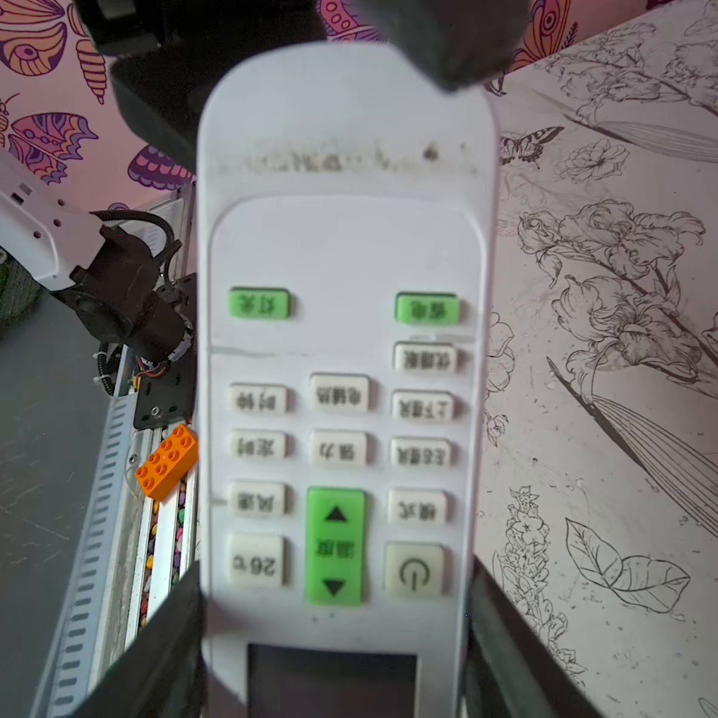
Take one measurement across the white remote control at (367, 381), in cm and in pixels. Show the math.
Physical span: about 5.3 cm
Opposite edges: (200, 381), (483, 381)
Apparent span = 483 - 200 = 283 px
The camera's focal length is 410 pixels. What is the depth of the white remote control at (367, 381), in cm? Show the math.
Depth = focal length * physical span / apparent span = 410 * 5.3 / 283 = 7.7 cm
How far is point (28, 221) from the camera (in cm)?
32.0
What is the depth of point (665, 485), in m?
0.265
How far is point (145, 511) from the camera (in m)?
0.396
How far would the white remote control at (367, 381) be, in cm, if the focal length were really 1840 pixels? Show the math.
Depth = focal length * physical span / apparent span = 1840 * 5.3 / 283 = 34.5 cm
